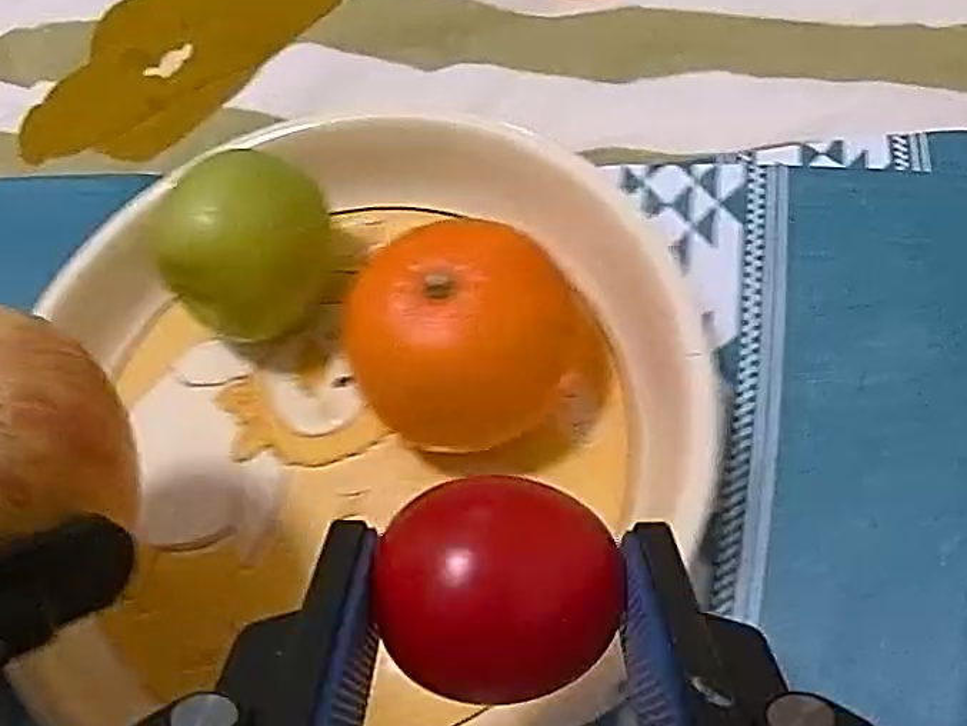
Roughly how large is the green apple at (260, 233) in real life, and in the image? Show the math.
True span ≈ 5.0 cm
Edges: (191, 314), (310, 176)
Apparent span = √((310 − 191)² + (314 − 176)²) = 182 px
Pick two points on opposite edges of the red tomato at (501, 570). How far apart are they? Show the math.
True span ≈ 3.1 cm
Edges: (494, 708), (506, 475)
Apparent span = √((506 − 494)² + (708 − 475)²) = 233 px
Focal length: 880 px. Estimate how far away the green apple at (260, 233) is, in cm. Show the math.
Distance = focal length × true span ÷ apparent span = 880 × 5.0 ÷ 182 = 24.2 cm
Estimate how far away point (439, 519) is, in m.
0.110
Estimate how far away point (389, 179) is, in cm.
26.3
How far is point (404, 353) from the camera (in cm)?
19.8
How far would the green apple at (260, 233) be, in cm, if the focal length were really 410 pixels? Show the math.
Distance = focal length × true span ÷ apparent span = 410 × 5.0 ÷ 182 = 11.3 cm
